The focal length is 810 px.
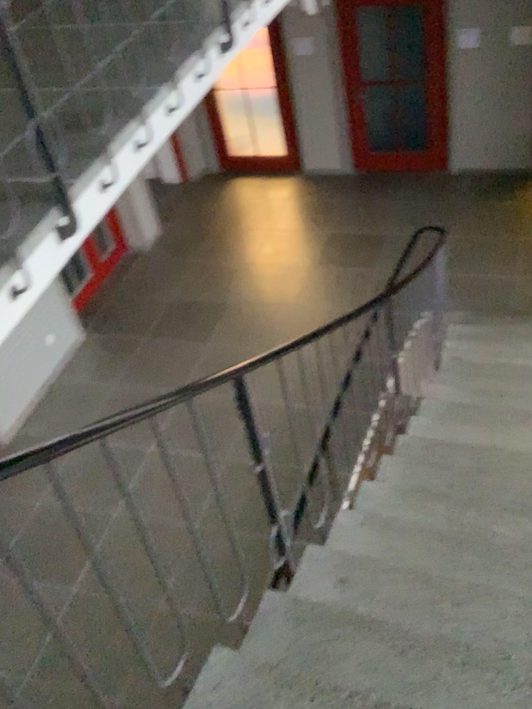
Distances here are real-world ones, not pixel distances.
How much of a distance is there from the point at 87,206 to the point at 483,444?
2.28 m

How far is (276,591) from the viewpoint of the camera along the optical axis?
99.4 inches

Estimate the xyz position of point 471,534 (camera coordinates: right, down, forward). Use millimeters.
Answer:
(758, 663, 2974)

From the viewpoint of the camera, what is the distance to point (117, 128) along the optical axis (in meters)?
2.79

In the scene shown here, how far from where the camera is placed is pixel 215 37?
3494 millimetres

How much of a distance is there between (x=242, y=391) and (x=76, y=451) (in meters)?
0.68

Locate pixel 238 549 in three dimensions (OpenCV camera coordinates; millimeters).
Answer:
(-77, 547, 2293)

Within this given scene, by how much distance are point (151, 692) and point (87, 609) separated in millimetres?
393

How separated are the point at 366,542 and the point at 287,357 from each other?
0.84m

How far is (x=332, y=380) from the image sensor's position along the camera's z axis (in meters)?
2.87

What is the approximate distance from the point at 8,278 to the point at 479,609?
169 centimetres

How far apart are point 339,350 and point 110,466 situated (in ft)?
4.67

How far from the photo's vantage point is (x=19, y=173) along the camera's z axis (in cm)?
257

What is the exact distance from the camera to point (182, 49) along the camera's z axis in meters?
3.22

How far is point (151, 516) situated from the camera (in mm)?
1840

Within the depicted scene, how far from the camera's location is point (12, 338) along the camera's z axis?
233cm

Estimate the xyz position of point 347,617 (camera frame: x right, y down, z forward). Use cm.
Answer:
(24, 78, 241)

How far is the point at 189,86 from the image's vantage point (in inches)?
125
